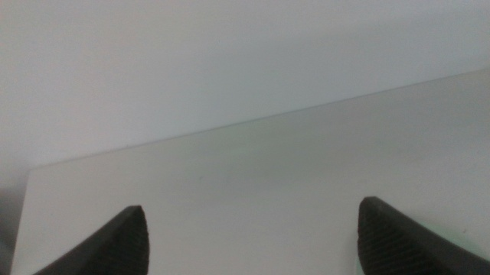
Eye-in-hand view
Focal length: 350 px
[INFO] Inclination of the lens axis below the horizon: 41 degrees
